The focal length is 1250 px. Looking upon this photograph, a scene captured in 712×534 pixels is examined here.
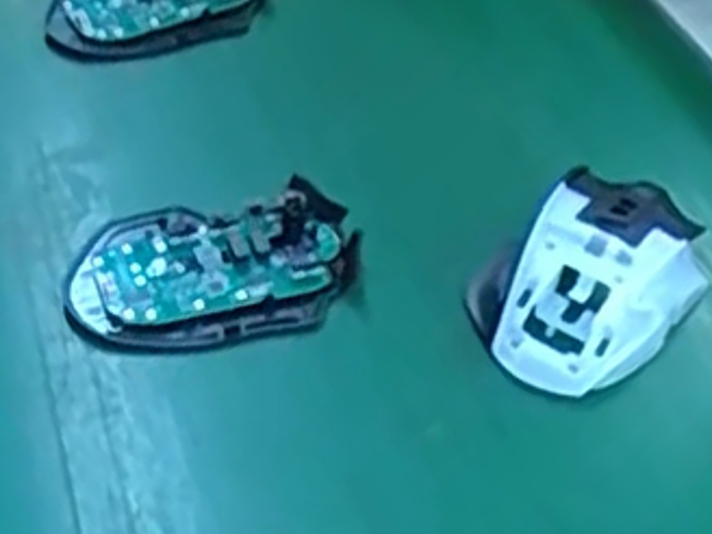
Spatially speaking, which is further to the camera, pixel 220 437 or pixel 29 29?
pixel 29 29

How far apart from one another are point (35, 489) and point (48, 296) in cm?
9.0

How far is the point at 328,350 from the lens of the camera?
475mm

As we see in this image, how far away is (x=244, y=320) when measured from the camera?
0.48m

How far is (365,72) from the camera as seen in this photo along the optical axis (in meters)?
0.61

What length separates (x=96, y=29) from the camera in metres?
0.59

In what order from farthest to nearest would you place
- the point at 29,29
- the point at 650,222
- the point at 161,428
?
1. the point at 29,29
2. the point at 650,222
3. the point at 161,428

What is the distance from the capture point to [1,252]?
19.85 inches

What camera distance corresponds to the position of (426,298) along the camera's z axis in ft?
1.64

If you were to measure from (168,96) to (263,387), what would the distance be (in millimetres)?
182

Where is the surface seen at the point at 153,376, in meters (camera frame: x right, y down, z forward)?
(-0.076, 0.041, 0.463)

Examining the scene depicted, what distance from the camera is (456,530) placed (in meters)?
0.43

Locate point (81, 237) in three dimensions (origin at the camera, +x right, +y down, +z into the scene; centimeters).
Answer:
(-11.3, -1.2, 50.6)

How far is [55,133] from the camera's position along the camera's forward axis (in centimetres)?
55.5

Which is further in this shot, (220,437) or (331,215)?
(331,215)

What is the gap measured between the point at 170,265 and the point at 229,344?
1.60 inches

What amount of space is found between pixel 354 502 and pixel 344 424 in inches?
1.33

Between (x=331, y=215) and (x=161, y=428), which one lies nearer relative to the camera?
(x=161, y=428)

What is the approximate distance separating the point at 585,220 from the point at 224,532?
18.3 cm

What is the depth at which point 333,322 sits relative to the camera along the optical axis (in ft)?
1.59

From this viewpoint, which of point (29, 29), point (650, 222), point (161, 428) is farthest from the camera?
point (29, 29)

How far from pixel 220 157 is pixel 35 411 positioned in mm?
175

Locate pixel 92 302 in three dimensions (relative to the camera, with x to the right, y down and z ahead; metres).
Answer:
(-0.101, 0.014, 0.472)
